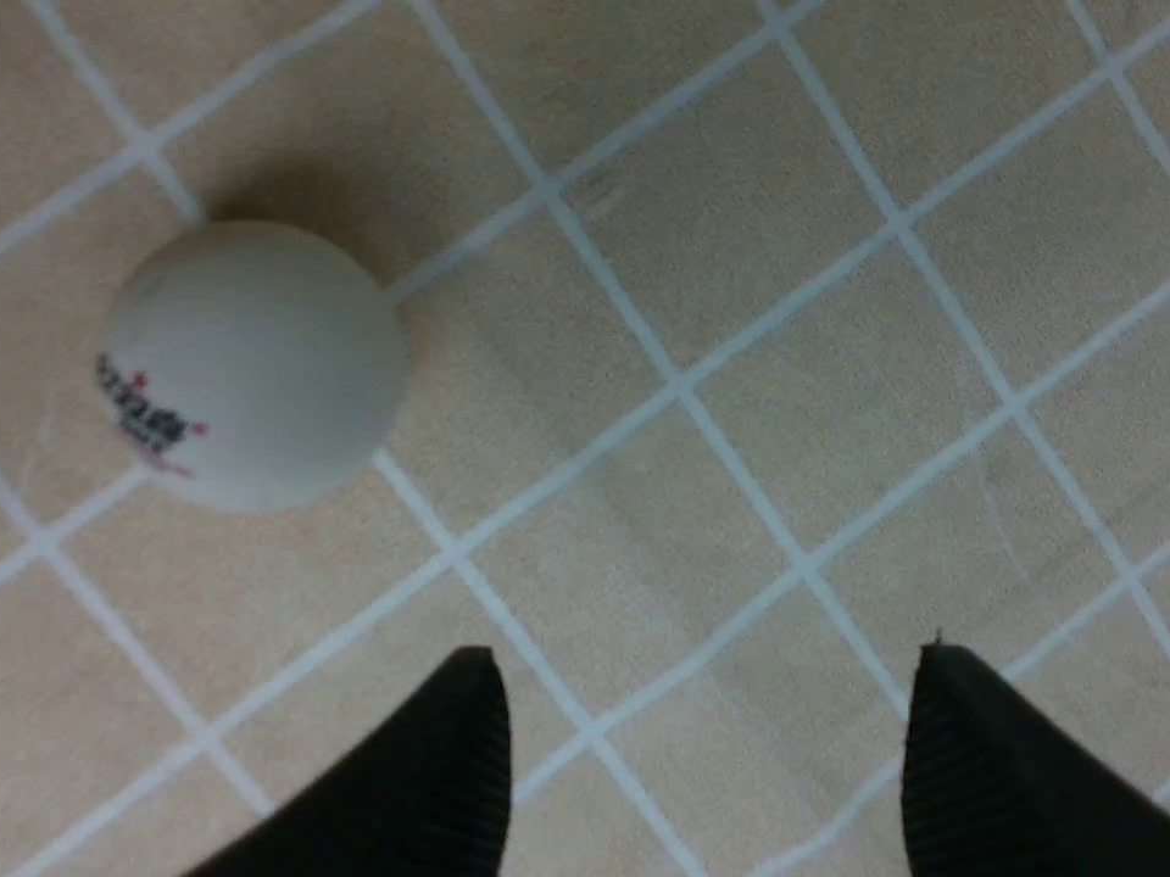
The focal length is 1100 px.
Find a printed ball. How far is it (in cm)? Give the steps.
Pixel: (252, 363)
Opposite edges: (171, 243), (333, 487)
Apparent span = sqrt((333 - 171)**2 + (487 - 243)**2) = 293 px
Real span ~ 3.7 cm
Depth = focal length * real span / apparent span = 1100 * 3.7 / 293 = 13.9 cm
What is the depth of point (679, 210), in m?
0.180
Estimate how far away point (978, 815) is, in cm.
9.7
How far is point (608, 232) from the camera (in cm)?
17.8
